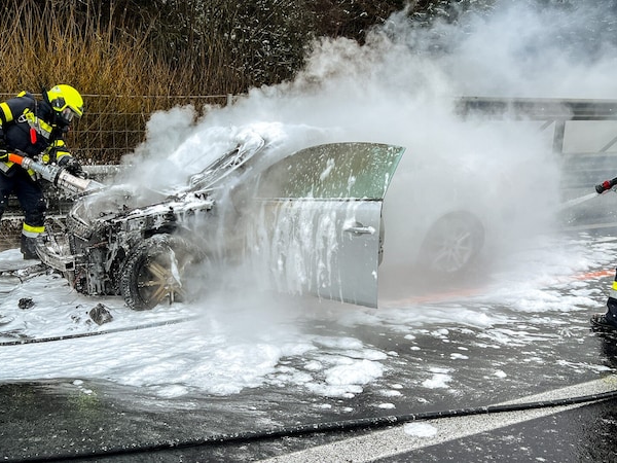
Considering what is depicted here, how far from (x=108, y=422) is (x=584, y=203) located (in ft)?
26.3

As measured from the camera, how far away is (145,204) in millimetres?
5238

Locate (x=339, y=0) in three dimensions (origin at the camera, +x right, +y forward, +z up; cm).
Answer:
(68, 1346, 496)

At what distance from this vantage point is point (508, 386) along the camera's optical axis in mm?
3635

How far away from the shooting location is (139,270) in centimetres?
490

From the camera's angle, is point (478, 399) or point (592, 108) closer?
point (478, 399)

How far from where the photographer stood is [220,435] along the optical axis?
9.95 feet

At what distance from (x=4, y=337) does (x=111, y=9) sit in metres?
9.23

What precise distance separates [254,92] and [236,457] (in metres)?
4.23

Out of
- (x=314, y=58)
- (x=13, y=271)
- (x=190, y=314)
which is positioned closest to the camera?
(x=190, y=314)

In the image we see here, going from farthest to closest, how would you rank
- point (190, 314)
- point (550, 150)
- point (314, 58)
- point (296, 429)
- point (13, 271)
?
1. point (550, 150)
2. point (314, 58)
3. point (13, 271)
4. point (190, 314)
5. point (296, 429)

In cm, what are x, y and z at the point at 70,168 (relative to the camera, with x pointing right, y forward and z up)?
(-233, 627, 62)

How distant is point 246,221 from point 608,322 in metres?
2.87

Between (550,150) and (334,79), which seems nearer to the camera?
(334,79)

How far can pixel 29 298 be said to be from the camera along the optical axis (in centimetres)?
523

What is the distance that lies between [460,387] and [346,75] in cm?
427

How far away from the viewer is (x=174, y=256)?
16.2ft

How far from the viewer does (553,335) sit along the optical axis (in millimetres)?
4498

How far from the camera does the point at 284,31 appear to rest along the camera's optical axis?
12929mm

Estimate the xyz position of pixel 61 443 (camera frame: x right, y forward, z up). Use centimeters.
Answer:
(-115, 299, -99)

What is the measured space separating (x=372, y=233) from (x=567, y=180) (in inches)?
218

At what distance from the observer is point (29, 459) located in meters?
2.82
